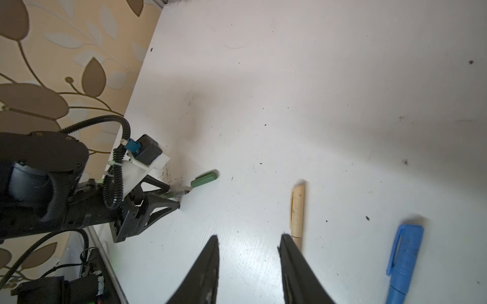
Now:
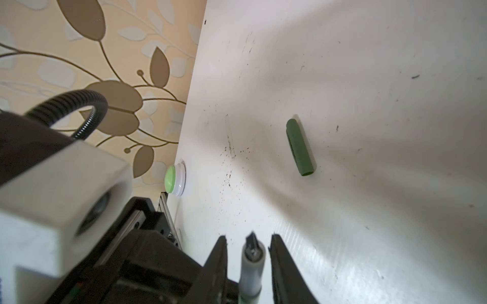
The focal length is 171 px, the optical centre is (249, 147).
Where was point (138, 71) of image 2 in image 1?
[67, 78]
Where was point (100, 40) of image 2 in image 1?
[19, 40]
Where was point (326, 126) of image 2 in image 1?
[226, 175]
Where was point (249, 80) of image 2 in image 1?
[186, 126]
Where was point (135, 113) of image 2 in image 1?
[56, 120]
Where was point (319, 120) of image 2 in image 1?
[224, 170]
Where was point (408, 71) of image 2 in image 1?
[258, 159]
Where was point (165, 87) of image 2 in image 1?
[99, 97]
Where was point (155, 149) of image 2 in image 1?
hidden
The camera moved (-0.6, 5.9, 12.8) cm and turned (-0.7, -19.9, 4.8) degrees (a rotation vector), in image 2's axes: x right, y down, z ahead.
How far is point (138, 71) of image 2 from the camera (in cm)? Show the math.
In image 1: (67, 78)
Lens distortion: small
Without the rotation = (67, 78) rotated by (0.7, 19.9, -4.8) degrees = (158, 102)
Parallax in y = 102 - 71 = 31 px
Pixels from centre = 102 - 147 = -45 px
Depth = (focal length · move down - pixels from centre · move ahead) / parallax = (171 · 5.9 - (-45) · 12.8) / 31 = (1008.9 - (-576)) / 31 = 1584.9 / 31 = 51.1 cm
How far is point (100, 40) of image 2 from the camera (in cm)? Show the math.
In image 1: (19, 40)
Lens distortion: small, but non-square pixels can throw off triangulation
Depth ≈ 45.5 cm
